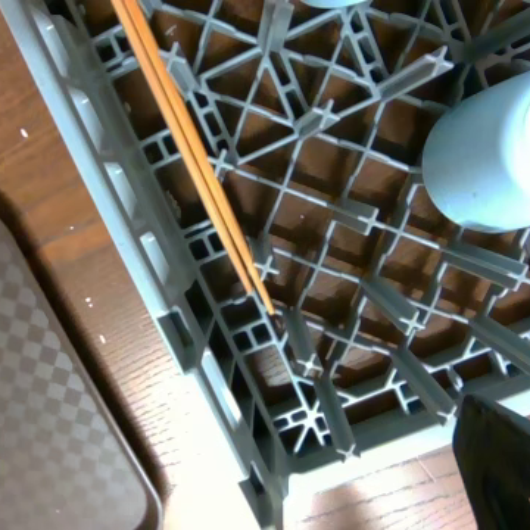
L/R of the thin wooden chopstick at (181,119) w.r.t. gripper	Left
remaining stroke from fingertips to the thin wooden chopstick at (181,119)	21.8 centimetres
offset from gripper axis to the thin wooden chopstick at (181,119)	Left: 1.9 centimetres, then up: 3.1 centimetres
